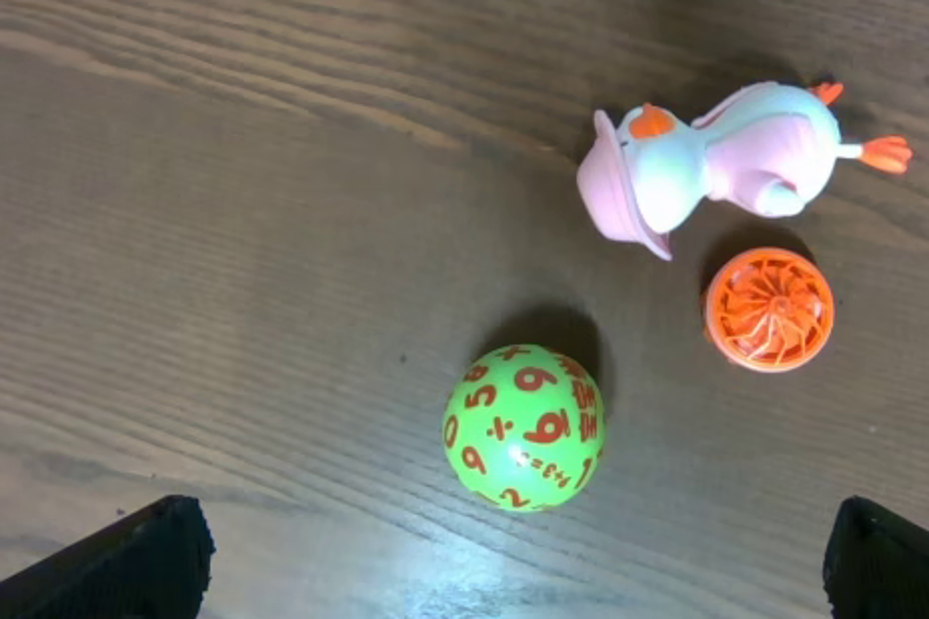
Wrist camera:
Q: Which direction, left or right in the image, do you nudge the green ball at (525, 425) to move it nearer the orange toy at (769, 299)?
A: Right
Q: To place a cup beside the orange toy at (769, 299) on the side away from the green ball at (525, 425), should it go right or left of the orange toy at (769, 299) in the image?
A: Right
